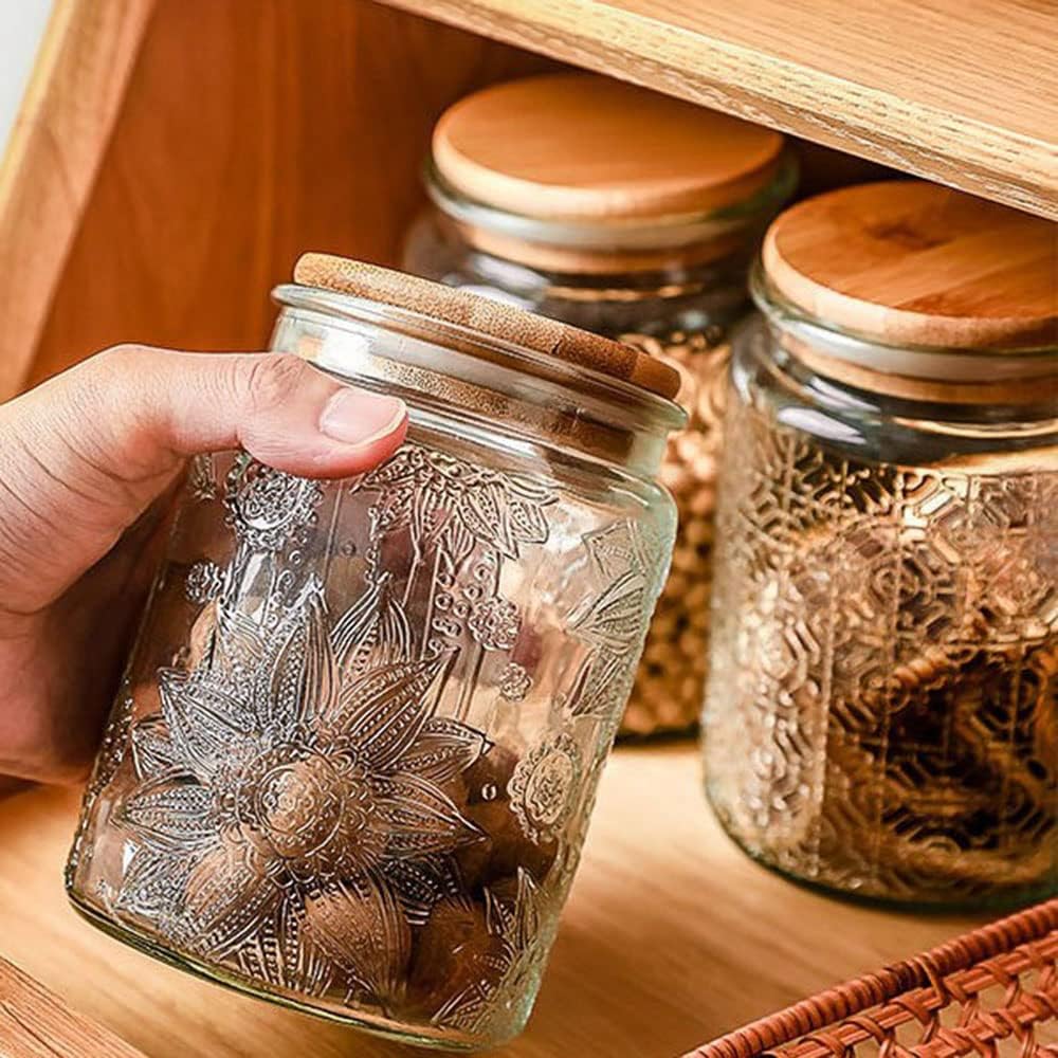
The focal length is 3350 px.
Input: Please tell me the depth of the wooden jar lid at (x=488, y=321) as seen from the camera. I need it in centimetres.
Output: 69.6cm
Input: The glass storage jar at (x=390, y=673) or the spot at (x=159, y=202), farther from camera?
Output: The spot at (x=159, y=202)
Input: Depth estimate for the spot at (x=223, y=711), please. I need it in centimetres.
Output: 71.1cm
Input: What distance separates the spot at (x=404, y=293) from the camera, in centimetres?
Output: 70.0cm
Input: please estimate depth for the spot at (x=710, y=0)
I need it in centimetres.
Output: 72.2cm
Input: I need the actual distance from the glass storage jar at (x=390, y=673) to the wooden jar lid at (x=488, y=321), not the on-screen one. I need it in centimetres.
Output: 7.7cm
